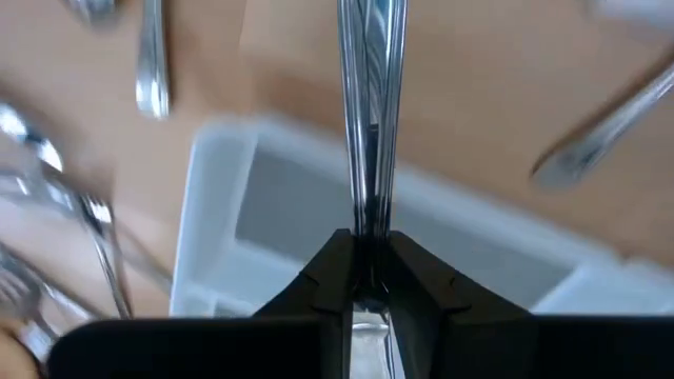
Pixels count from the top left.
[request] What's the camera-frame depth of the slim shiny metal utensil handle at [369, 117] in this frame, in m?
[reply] ~0.097 metres
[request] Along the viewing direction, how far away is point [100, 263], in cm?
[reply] ~28.7 centimetres
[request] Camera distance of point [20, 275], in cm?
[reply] ~30.8 centimetres
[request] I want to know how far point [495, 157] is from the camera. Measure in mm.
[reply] ~186 millimetres
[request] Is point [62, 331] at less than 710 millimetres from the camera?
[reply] Yes
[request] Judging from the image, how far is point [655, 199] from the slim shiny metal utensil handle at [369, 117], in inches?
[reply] ~7.4 inches
